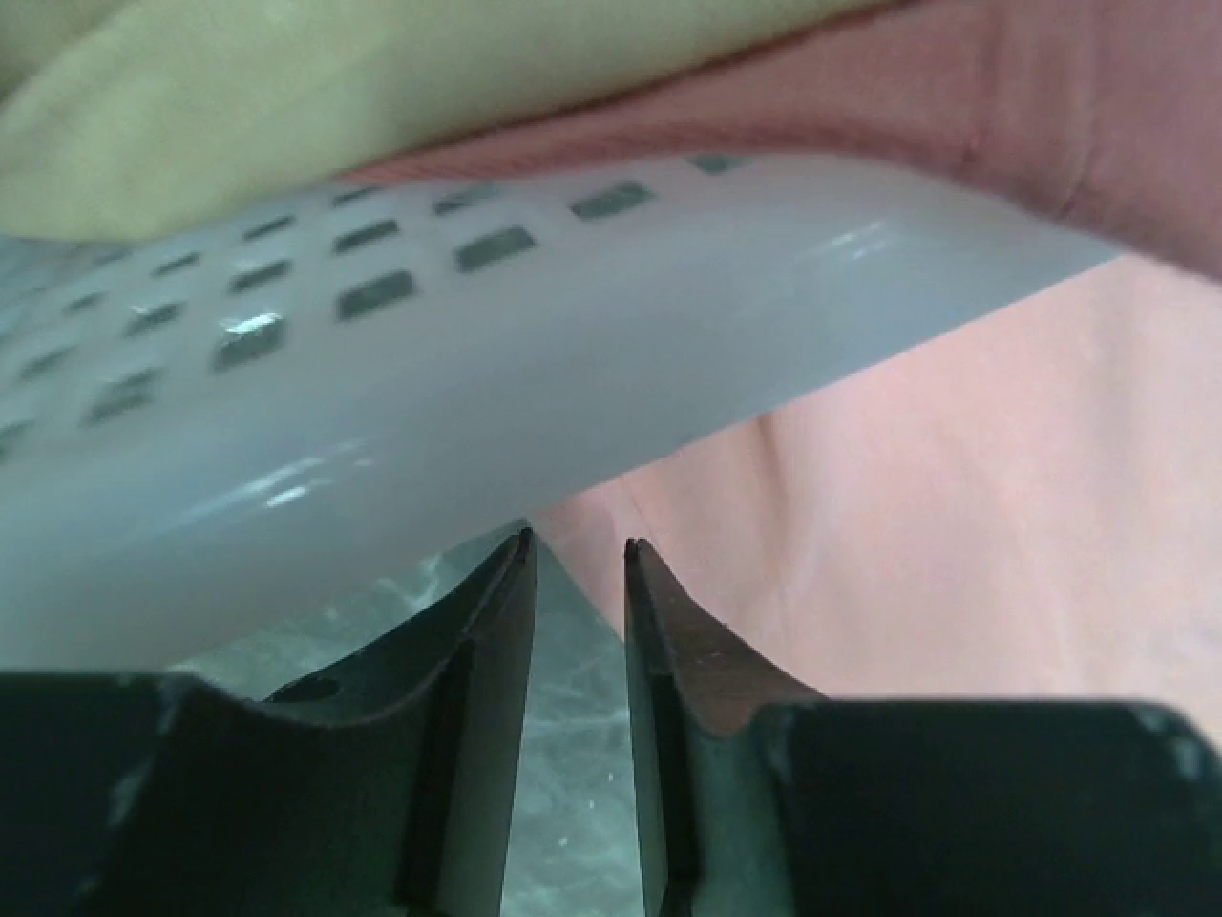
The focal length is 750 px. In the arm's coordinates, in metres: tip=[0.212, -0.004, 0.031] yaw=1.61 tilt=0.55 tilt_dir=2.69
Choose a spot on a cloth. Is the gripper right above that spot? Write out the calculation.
Cloth: pixel (155, 115)
Going straight down, the gripper lands at: (551, 497)
Error right in the picture ≈ -0.065 m
Error up in the picture ≈ 0.079 m
Picture right, in the arm's axes = (cos(yaw), sin(yaw)) = (cos(1.61), sin(1.61)) = (-0.039, 0.999)
Picture up, in the arm's axes = (-sin(yaw), cos(yaw)) = (-0.999, -0.039)
Move = error right * picture right + error up * picture up = -0.065 * (-0.039, 0.999) + 0.079 * (-0.999, -0.039) = (-0.076, -0.068) m
New position = tip + move = (0.212, -0.004) + (-0.076, -0.068) = (0.136, -0.072) m
Distance to move = sqrt((-0.076)^2 + (-0.068)^2) = 0.102 m
Lined up (within 0.02 m)? 0.102 >= 0.02, so no
